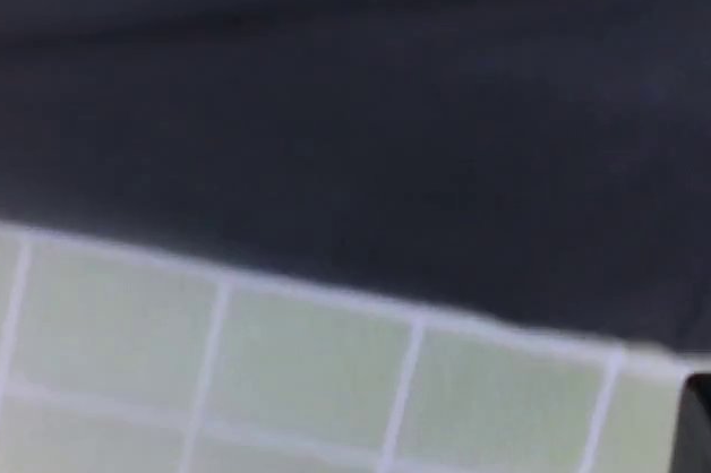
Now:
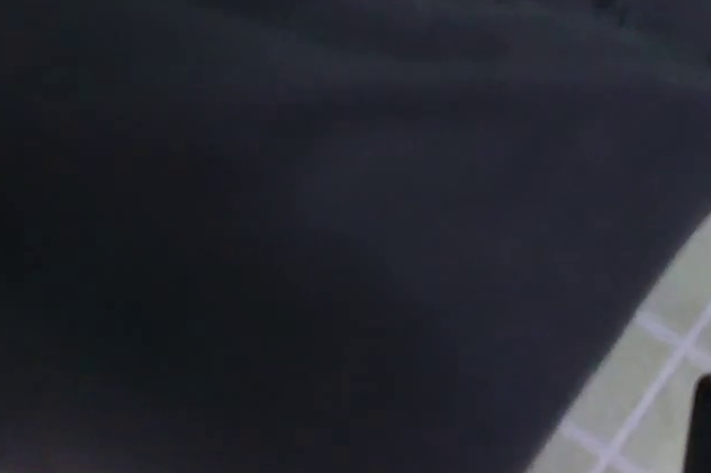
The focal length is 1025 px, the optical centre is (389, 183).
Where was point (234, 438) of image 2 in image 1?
out of view
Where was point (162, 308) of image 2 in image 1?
out of view
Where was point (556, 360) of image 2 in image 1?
out of view
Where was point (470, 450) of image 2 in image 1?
out of view
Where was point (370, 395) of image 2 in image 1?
out of view
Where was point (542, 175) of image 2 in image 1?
out of view
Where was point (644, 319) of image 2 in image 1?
out of view
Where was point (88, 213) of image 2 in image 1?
out of view
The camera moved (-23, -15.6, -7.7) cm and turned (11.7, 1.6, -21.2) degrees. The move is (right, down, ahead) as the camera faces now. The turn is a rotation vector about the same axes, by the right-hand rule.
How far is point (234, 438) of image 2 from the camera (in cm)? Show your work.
Match in image 1: out of view, so can't triangulate
Depth ≈ 29.6 cm
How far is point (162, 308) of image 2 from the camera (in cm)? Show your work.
Match in image 1: out of view, so can't triangulate
Depth ≈ 29.7 cm
